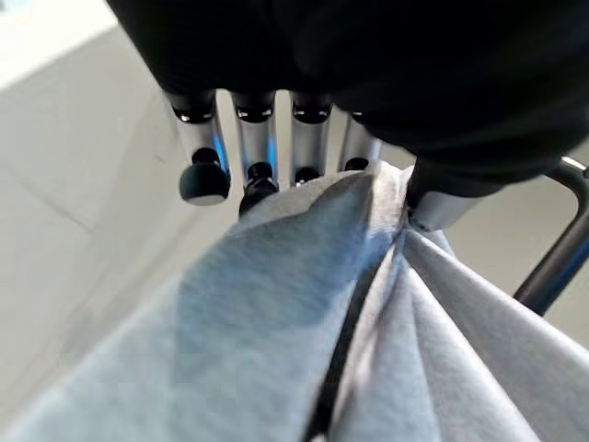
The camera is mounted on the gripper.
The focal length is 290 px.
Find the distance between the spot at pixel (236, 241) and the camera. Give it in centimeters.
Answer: 8.2 centimeters.
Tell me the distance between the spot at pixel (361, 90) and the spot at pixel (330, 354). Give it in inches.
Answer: 2.5 inches.
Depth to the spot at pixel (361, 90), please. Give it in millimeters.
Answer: 66 millimeters.
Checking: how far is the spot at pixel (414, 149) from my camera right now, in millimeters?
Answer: 78 millimeters.
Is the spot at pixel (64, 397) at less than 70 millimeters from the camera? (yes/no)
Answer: Yes.
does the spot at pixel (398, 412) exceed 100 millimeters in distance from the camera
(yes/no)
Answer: No.
